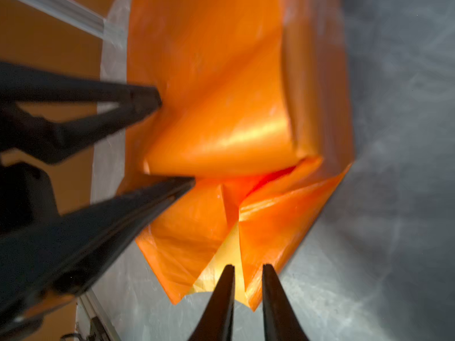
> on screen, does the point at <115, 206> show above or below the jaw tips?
above
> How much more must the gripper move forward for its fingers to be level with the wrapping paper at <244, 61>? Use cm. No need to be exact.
1
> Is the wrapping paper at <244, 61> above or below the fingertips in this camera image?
above
